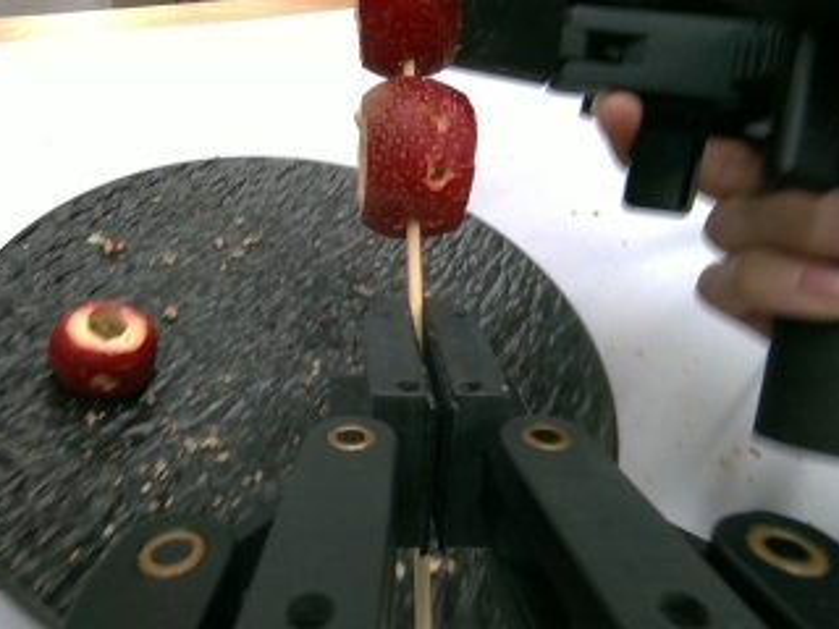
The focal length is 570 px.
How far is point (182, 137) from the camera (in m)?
0.300
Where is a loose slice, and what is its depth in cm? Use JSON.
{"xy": [106, 347], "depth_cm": 15.8}
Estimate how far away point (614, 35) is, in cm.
15.2
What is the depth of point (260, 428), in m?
0.173
